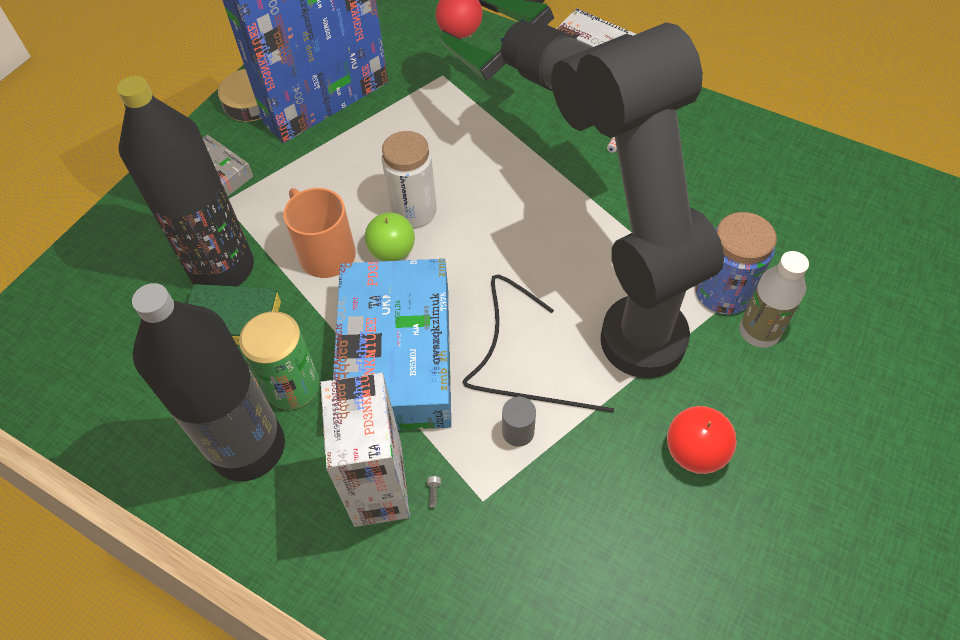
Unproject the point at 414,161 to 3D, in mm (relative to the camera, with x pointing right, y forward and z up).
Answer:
(-82, 1013, 197)

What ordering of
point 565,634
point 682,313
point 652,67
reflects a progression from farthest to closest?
point 682,313 > point 565,634 > point 652,67

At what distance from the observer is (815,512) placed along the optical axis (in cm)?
89.4

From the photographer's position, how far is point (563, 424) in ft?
3.14

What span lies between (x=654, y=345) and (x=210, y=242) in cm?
54.8

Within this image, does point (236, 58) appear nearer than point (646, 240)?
No

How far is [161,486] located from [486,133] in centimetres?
66.2

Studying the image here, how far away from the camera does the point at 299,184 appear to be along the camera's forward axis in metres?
1.17

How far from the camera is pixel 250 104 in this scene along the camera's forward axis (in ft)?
3.96

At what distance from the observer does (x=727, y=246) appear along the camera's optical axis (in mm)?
937

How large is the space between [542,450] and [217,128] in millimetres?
706

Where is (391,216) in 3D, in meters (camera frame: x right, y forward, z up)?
(-0.115, 1.054, 0.134)

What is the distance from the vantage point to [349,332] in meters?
0.95

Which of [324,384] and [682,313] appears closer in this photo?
[324,384]

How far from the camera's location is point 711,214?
3.674ft

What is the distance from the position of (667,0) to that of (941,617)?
81.43 inches

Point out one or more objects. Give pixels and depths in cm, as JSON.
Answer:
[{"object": "can", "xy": [279, 359], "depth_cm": 87.6}, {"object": "mug", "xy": [314, 218], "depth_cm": 108.4}]

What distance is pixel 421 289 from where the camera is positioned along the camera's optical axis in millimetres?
985
